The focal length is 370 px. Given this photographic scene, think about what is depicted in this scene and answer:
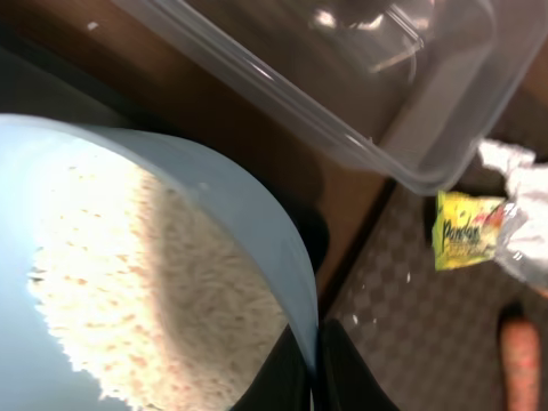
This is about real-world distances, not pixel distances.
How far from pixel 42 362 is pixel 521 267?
0.31 m

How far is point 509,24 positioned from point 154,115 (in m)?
0.22

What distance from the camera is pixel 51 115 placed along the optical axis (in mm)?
235

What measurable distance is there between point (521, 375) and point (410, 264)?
129 millimetres

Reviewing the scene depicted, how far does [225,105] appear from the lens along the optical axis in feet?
0.83

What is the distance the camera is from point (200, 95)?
0.816 ft

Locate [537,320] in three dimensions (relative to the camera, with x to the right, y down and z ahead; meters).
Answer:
(0.234, 0.102, 0.306)

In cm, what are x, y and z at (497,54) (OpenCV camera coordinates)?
(12.7, -8.6, 19.9)

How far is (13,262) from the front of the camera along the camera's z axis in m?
0.13

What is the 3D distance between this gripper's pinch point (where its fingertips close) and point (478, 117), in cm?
15.4

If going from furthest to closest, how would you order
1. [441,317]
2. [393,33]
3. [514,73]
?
[441,317] > [393,33] > [514,73]

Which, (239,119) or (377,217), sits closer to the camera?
(239,119)

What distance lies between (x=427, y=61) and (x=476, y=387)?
274 millimetres

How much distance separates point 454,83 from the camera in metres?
0.23

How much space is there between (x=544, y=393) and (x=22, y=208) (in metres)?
0.41

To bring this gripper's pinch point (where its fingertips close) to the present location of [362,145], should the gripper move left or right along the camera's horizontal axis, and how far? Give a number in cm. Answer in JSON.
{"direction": "right", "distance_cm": 3.3}

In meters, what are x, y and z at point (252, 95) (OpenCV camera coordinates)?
(-0.013, -0.073, 0.248)

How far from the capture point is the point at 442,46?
10.05 inches

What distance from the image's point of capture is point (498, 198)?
0.29 metres

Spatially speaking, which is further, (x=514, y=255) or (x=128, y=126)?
(x=514, y=255)

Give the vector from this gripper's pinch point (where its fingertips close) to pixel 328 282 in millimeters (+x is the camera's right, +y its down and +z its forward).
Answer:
(32, 23, 177)

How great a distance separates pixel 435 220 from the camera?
264mm

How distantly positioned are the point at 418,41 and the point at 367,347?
237 millimetres

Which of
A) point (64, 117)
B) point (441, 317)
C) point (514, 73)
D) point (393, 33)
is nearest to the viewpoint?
point (514, 73)

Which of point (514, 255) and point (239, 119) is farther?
point (514, 255)

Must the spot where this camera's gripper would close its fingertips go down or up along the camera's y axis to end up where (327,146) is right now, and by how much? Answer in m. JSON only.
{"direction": "up", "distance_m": 0.074}

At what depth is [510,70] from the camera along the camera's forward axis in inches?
7.13
